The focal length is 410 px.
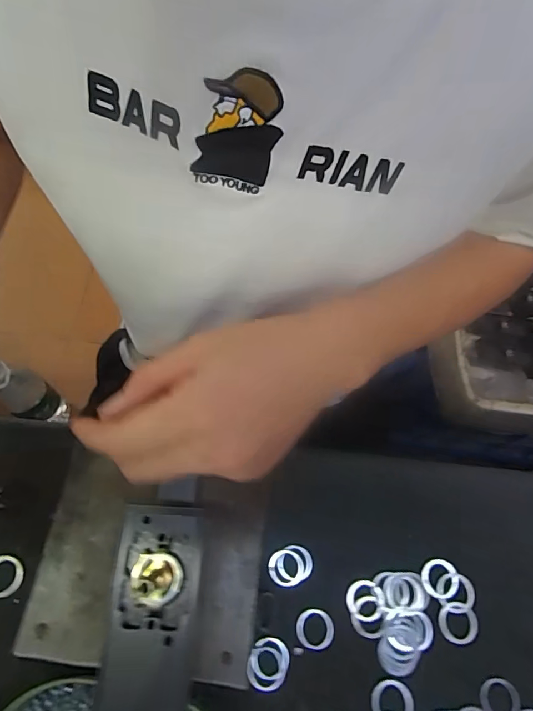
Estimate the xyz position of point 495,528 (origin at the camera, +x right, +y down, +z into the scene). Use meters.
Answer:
(0.177, 0.134, 0.326)

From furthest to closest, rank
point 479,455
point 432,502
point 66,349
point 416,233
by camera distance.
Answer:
point 66,349
point 479,455
point 432,502
point 416,233

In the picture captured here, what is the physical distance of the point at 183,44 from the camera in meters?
0.165

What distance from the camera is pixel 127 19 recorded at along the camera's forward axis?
16.4 cm

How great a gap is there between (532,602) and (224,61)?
0.394 m

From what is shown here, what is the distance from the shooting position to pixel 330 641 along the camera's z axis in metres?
0.288

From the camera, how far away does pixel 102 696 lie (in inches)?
8.13

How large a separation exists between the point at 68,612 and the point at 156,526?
94mm

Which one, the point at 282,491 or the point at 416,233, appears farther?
the point at 282,491

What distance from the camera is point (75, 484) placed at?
291 mm

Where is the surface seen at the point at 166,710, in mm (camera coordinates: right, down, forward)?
(-51, 180, 210)

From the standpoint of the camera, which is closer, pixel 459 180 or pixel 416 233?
pixel 459 180

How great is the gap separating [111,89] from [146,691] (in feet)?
0.977

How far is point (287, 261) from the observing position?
0.263 metres

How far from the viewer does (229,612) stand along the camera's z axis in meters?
0.273

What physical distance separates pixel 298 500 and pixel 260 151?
0.247 metres

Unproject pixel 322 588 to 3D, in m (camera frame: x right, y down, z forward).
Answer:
(0.040, 0.168, 0.301)

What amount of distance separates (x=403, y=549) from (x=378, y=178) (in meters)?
0.265

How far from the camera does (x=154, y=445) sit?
207 millimetres

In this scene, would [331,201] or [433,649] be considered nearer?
[331,201]

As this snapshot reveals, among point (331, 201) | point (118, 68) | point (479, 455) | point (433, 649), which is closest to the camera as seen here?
point (118, 68)

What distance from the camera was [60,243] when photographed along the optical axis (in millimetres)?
972

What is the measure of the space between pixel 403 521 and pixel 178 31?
340 mm
